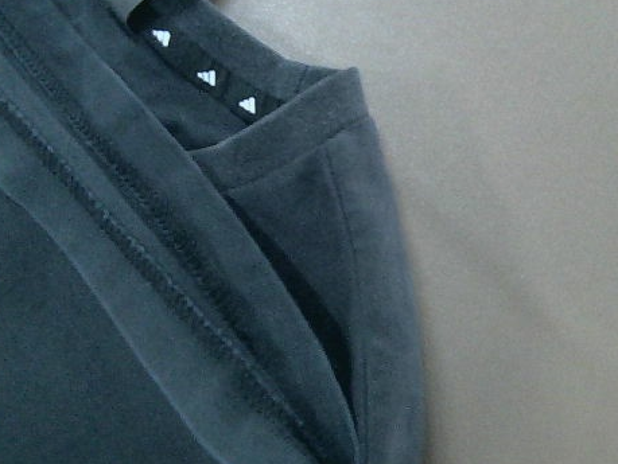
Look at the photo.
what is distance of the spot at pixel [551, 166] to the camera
7.4 inches.
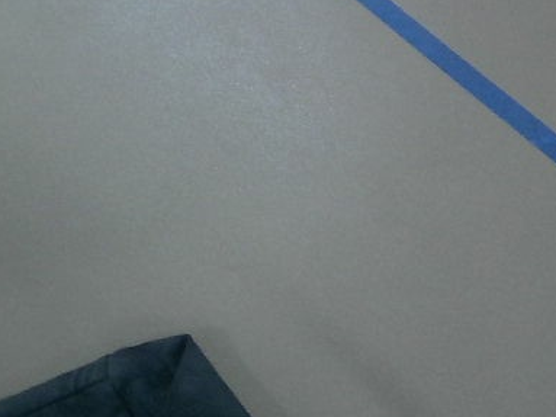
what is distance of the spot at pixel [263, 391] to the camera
10.5 inches.
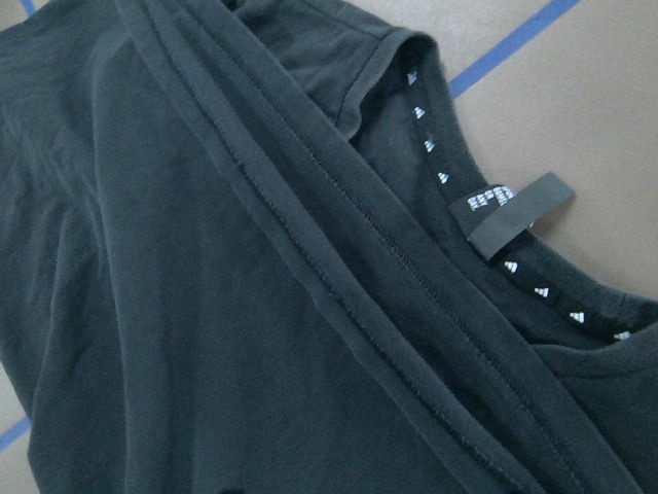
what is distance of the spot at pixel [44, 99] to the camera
14.8 inches.
